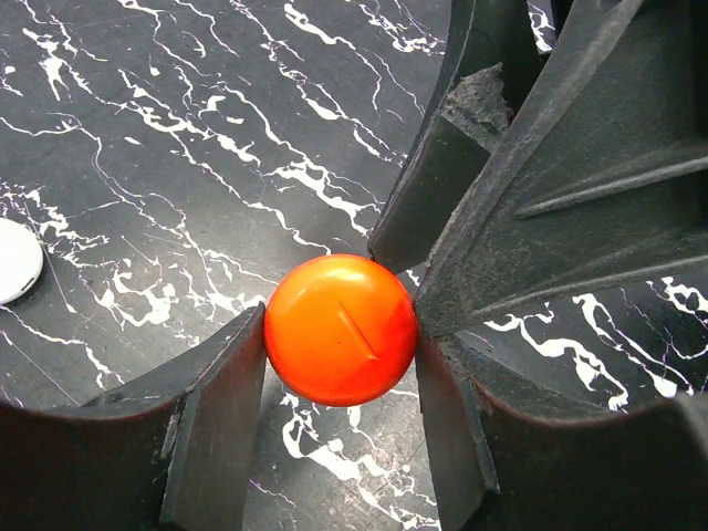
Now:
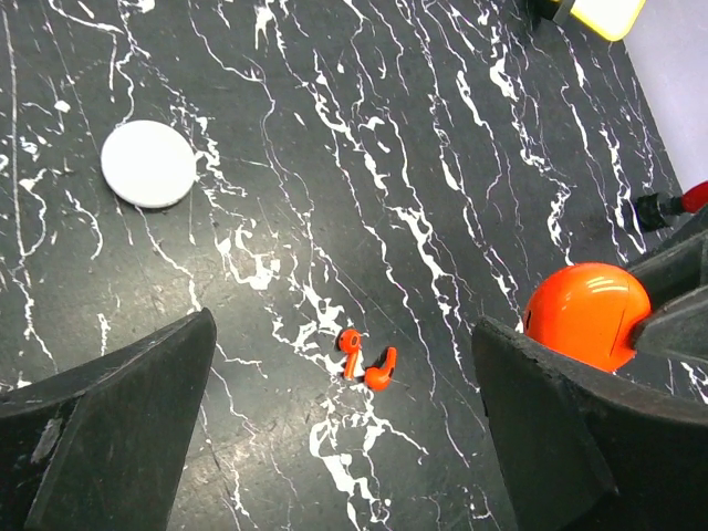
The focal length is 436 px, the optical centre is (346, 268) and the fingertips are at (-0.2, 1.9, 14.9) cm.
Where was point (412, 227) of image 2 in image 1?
[302, 180]
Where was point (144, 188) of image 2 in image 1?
out of view
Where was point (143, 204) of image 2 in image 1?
[3, 300]
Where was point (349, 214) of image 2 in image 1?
[226, 202]
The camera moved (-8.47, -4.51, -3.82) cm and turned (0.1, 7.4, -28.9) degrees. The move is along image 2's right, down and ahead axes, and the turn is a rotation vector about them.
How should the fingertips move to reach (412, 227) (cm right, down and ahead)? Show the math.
Same point in image 1: (302, 180)
Lens distortion: small
Without the rotation = (302, 180) rotated by (-0.1, -7.4, 28.9) degrees = (296, 155)
Parallax in x = 296 − 412 = -116 px
Pixels from centre = 296 − 346 = -50 px
Depth = (focal length × move right − pixels from centre × move ahead) / parallax = (436 × (-8.47) − (-50) × (-3.82)) / (-116) = (-3692.92 − 191) / (-116) = -3883.92 / (-116) = 33.5 cm
Right of the camera = (x − centre x) × depth / focal length = (412 − 346) × 33.5 / 436 = 5.1 cm
Down from the camera = (y − centre y) × depth / focal length = (227 − 268) × 33.5 / 436 = -3.2 cm
Offset = (right, down, depth) − fingertips = (5.1, -3.2, 33.5) − (-0.2, 1.9, 14.9) = (5.3, -5.1, 18.6) cm
Between the fingers? no
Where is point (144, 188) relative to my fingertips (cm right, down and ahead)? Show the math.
Same point in image 1: out of view, so can't triangulate
Estimated depth ≈ 23.9 cm
Right of the camera = (x − centre x) × depth / focal length = (144 − 346) × 23.9 / 436 = -11.1 cm
Down from the camera = (y − centre y) × depth / focal length = (188 − 268) × 23.9 / 436 = -4.4 cm
Offset = (right, down, depth) − fingertips = (-11.1, -4.4, 23.9) − (-0.2, 1.9, 14.9) = (-10.9, -6.3, 9.0) cm
Between the fingers? no
